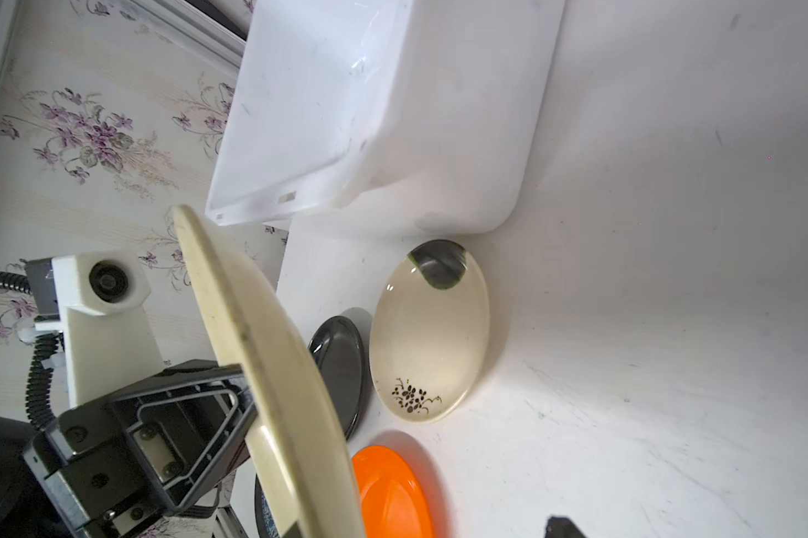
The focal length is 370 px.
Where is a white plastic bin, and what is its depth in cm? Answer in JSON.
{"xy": [389, 96], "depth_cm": 17.2}
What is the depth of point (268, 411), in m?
0.08
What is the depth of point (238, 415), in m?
0.18
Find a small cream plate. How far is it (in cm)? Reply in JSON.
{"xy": [433, 307], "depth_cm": 33.8}
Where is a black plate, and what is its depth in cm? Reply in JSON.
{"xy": [338, 350], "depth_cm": 44.1}
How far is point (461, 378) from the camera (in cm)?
29.6
